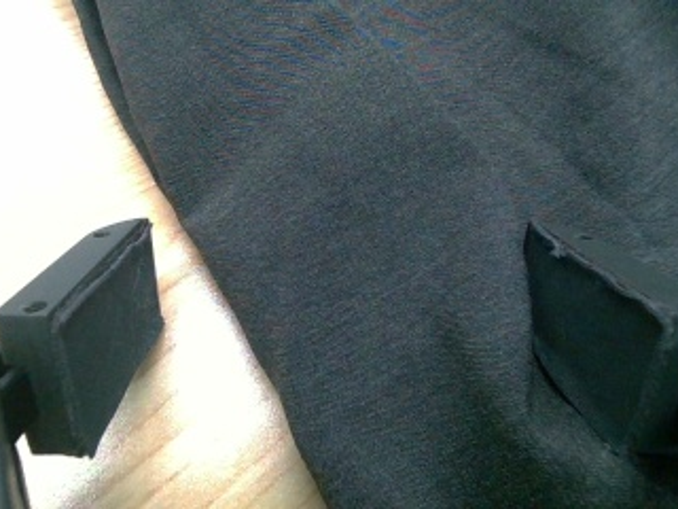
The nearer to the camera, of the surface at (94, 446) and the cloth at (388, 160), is the surface at (94, 446).
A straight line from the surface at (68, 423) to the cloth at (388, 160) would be 8.4 cm long.
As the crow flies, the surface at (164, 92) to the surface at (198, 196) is 3.2 cm.
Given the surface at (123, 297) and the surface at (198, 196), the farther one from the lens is the surface at (198, 196).
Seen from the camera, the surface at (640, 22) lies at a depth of 15.9 cm.
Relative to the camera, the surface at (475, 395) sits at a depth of 8.8 cm.
